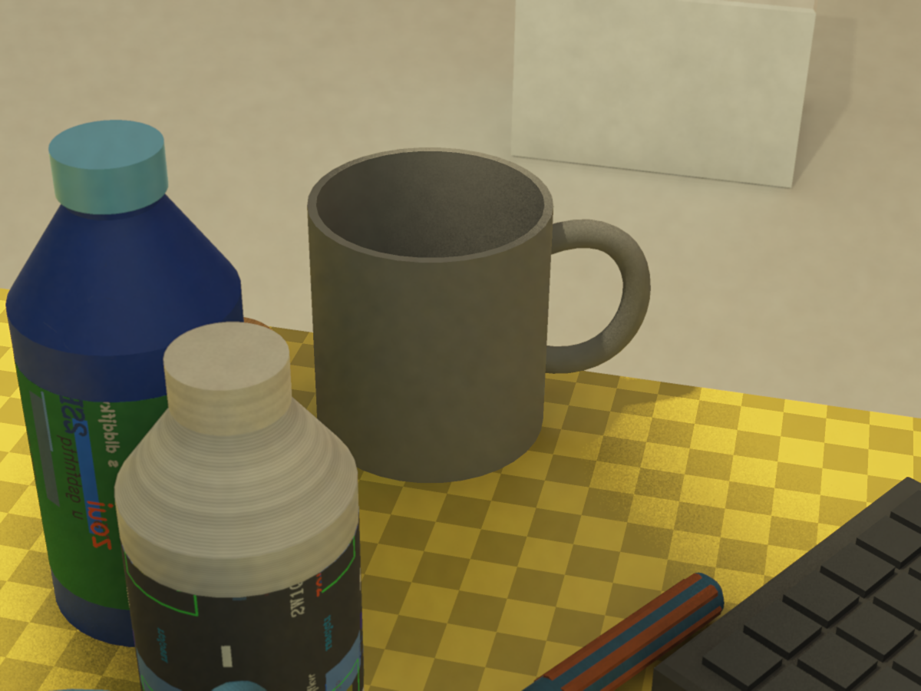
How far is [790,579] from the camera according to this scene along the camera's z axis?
476mm

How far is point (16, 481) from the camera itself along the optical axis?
1.752 ft

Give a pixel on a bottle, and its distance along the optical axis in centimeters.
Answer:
(241, 527), 37.3 centimeters

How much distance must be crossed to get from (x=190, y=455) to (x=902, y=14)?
2415mm

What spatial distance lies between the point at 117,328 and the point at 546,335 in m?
0.178

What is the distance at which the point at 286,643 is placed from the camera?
1.282 ft

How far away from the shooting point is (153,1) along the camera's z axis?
8.502 feet

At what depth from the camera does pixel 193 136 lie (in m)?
2.163

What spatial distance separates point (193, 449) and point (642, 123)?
172.8 centimetres

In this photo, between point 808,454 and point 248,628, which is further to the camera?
point 808,454

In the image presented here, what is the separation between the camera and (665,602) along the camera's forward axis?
0.465 metres

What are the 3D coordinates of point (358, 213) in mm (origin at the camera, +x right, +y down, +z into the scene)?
(-36, -47, 556)

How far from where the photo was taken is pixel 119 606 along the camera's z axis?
459mm

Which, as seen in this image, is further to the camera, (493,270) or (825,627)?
(493,270)

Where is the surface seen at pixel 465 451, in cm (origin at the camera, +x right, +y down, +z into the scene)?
(0.2, 3.6, 53.1)

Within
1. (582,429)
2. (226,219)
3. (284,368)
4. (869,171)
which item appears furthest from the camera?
(869,171)

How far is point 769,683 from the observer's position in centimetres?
43.5

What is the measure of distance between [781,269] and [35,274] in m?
1.539
